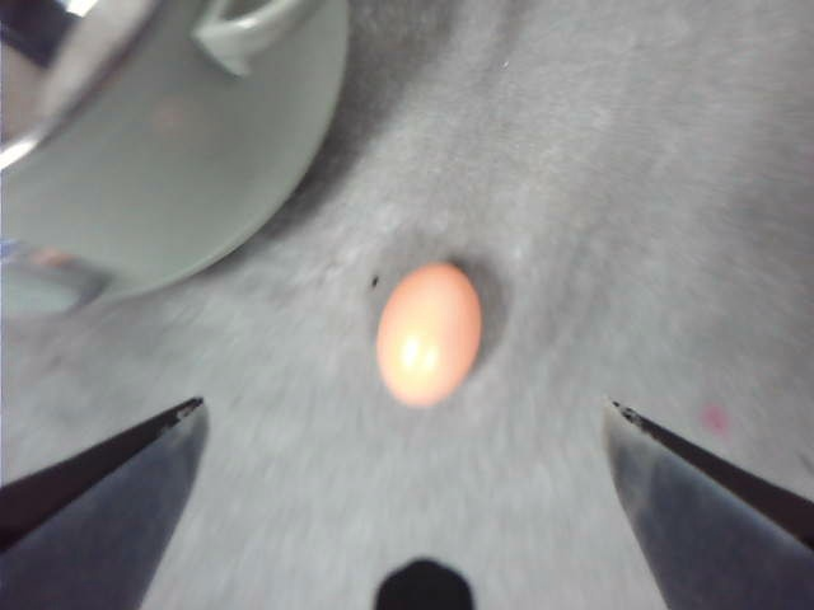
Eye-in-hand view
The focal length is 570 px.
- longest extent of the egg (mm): 61
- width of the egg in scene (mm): 43
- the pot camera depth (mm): 204
